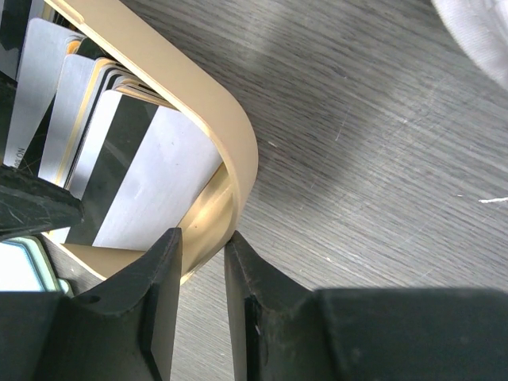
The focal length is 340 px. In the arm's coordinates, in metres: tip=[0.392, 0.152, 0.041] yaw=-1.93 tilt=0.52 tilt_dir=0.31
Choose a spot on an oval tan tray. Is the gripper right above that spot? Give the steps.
Oval tan tray: pixel (103, 17)
Spot straight below the gripper: (200, 236)
Offset right in the picture ~ -0.030 m
Offset up in the picture ~ 0.085 m
Picture right, in the arm's axes = (cos(yaw), sin(yaw)) = (cos(-1.93), sin(-1.93)) = (-0.352, -0.936)
Picture up, in the arm's axes = (-sin(yaw), cos(yaw)) = (0.936, -0.352)
Move = offset right * picture right + offset up * picture up = -0.030 * (-0.352, -0.936) + 0.085 * (0.936, -0.352) = (0.090, -0.002) m
Goal = tip + move = (0.392, 0.152) + (0.090, -0.002) = (0.482, 0.150) m
Length of the move = sqrt(0.090**2 + (-0.002)**2) = 0.090 m
Lined up (within 0.02 m)? 0.090 >= 0.02, so no
